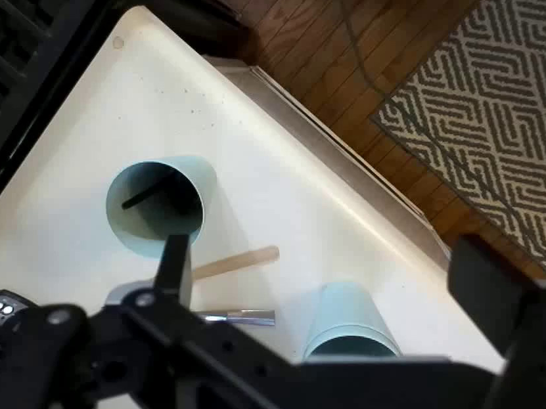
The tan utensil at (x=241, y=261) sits 542 mm from the camera.
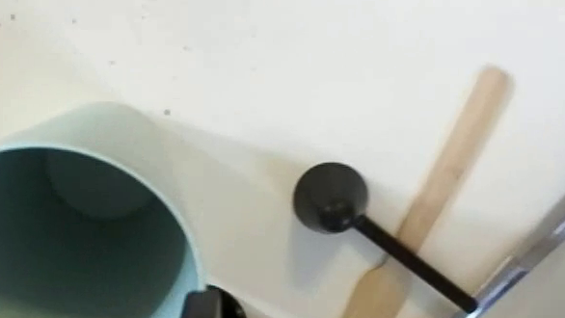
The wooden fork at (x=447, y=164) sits 337 mm from the camera.
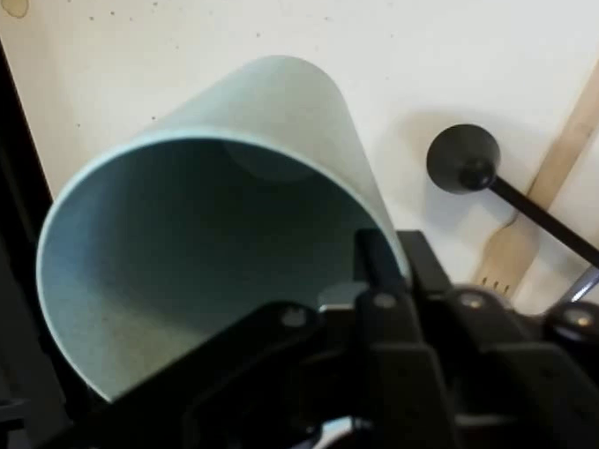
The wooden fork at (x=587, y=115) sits 316 mm from the camera.
